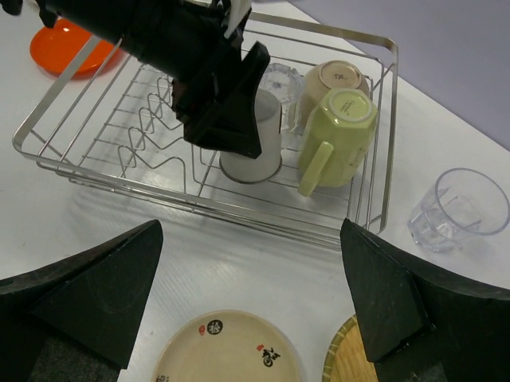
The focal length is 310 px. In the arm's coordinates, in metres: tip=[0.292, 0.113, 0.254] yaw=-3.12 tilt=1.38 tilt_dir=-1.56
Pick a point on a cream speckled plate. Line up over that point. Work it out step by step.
Cream speckled plate: pixel (225, 345)
Spot straight below the gripper: (249, 307)
Gap right in the image ≈ -0.025 m
Gap up in the image ≈ -0.040 m
Image right, in the arm's axes = (cos(yaw), sin(yaw)) = (cos(-3.12), sin(-3.12)) = (-1.000, -0.022)
Image up, in the arm's axes = (-sin(yaw), cos(yaw)) = (0.022, -1.000)
Move = gap right × image right + gap up × image up = -0.025 × (-1.000, -0.022) + (-0.040) × (0.022, -1.000) = (0.024, 0.041) m
Target = tip + move = (0.292, 0.113) + (0.024, 0.041) = (0.316, 0.154) m
Length of the move = √(0.024² + 0.041²) = 0.048 m
Lined up before the move (within 0.02 m)? 0.048 ≥ 0.02, so no
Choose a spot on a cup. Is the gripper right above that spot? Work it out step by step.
Cup: pixel (464, 207)
Spot straight below the gripper: (249, 307)
Gap right in the image ≈ 0.278 m
Gap up in the image ≈ 0.122 m
Image right, in the arm's axes = (cos(yaw), sin(yaw)) = (cos(-3.12), sin(-3.12)) = (-1.000, -0.022)
Image up, in the arm's axes = (-sin(yaw), cos(yaw)) = (0.022, -1.000)
Move = gap right × image right + gap up × image up = 0.278 × (-1.000, -0.022) + 0.122 × (0.022, -1.000) = (-0.275, -0.128) m
Target = tip + move = (0.292, 0.113) + (-0.275, -0.128) = (0.017, -0.015) m
Length of the move = √((-0.275)² + (-0.128)²) = 0.303 m
Lined up (within 0.02 m)? 0.303 ≥ 0.02, so no
